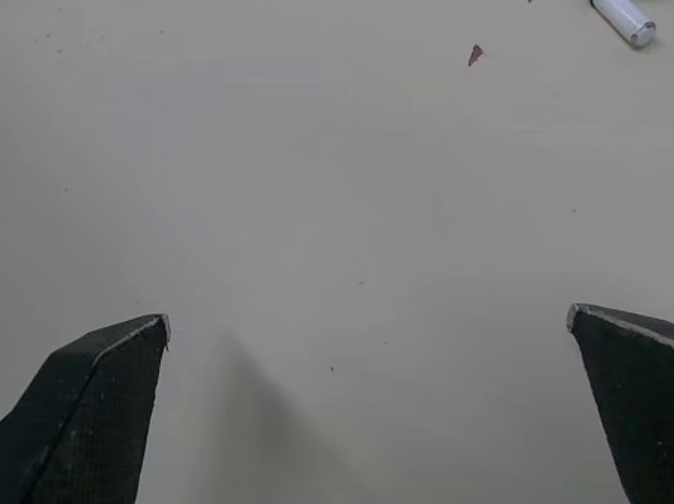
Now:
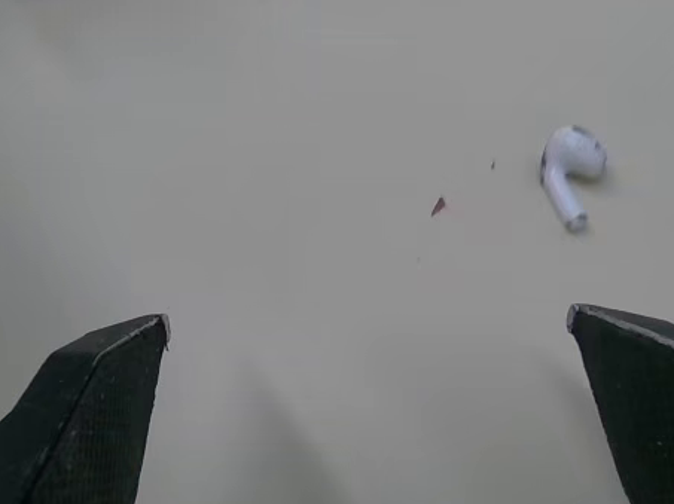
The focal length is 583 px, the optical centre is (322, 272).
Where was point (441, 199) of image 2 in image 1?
[476, 48]
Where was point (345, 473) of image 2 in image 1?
[421, 355]
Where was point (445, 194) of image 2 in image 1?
[478, 40]
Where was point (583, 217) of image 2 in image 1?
[651, 26]
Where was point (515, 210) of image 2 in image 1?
[565, 38]
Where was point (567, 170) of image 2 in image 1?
out of view
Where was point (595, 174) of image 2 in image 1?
out of view
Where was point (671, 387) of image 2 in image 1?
on the gripper
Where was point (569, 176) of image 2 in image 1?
out of view
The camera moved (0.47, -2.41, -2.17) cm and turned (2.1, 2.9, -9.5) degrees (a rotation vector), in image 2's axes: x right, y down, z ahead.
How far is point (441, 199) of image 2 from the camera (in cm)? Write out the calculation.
In image 1: (476, 48)
Lens distortion: small
Without the rotation = (476, 48) rotated by (-2.1, -2.9, 9.5) degrees = (475, 100)
Disparity in y = 100 - 199 = -99 px
Pixels from centre = 100 - 272 = -172 px
Depth = (focal length * move down - pixels from centre * move ahead) / disparity = (583 * (-2.41) - (-172) * (-2.17)) / (-99) = (-1405.03 - 373.24) / (-99) = -1778.27 / (-99) = 18.0 cm
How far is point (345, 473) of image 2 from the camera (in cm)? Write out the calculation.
In image 1: (421, 355)
Lens distortion: small
Without the rotation = (421, 355) rotated by (-2.1, -2.9, 9.5) degrees = (375, 389)
Disparity in y = 389 - 473 = -84 px
Pixels from centre = 389 - 272 = 117 px
Depth = (focal length * move down - pixels from centre * move ahead) / disparity = (583 * (-2.41) - 117 * (-2.17)) / (-84) = (-1405.03 - (-253.89)) / (-84) = -1151.14 / (-84) = 13.7 cm
